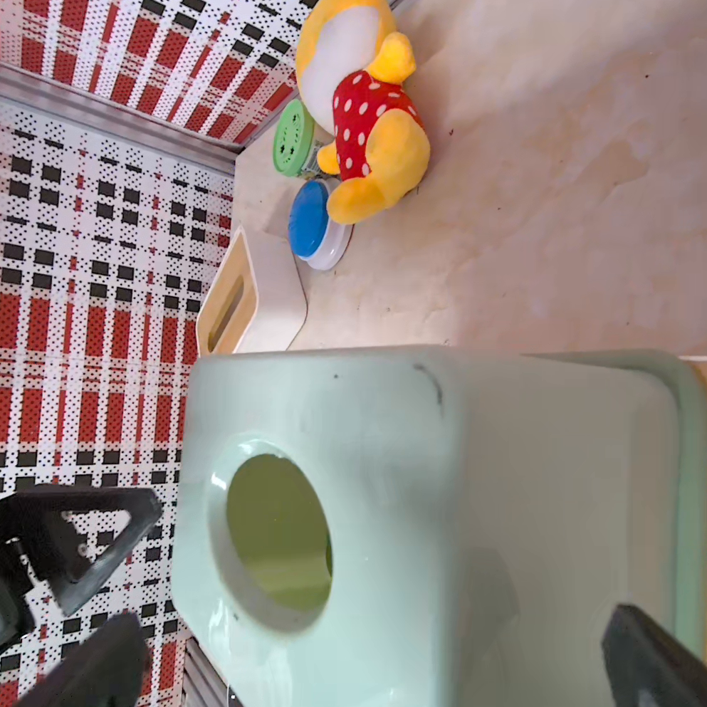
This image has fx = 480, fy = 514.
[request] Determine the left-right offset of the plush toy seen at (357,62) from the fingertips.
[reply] 1.0 cm to the left.
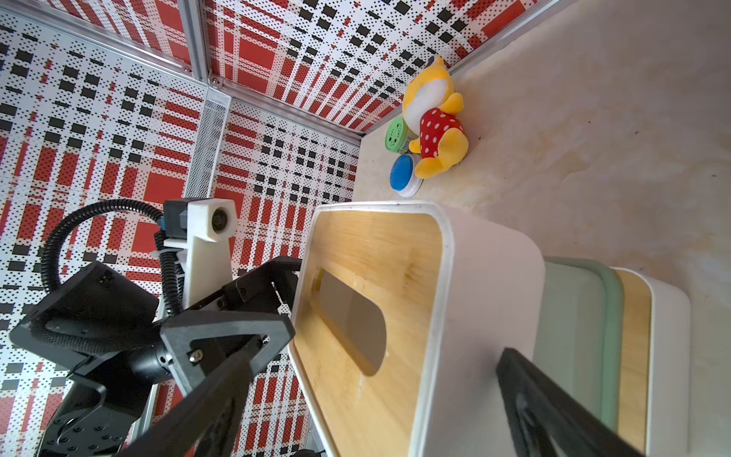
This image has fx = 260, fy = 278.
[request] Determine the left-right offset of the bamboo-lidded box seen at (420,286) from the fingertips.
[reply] 1.9 cm to the right.
